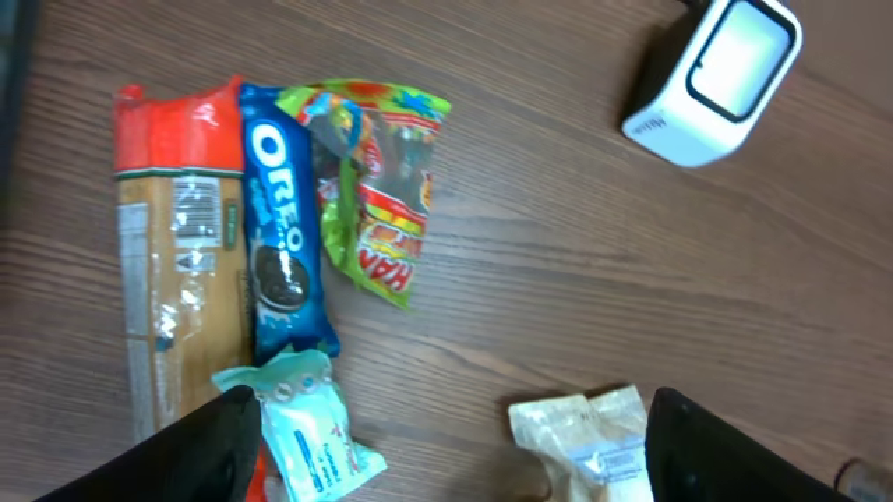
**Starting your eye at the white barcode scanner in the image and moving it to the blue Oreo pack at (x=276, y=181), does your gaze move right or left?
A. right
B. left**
B. left

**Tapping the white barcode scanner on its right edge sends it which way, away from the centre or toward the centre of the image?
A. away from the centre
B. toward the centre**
B. toward the centre

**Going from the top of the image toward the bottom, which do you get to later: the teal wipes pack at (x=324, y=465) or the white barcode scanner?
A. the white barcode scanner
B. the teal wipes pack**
B. the teal wipes pack

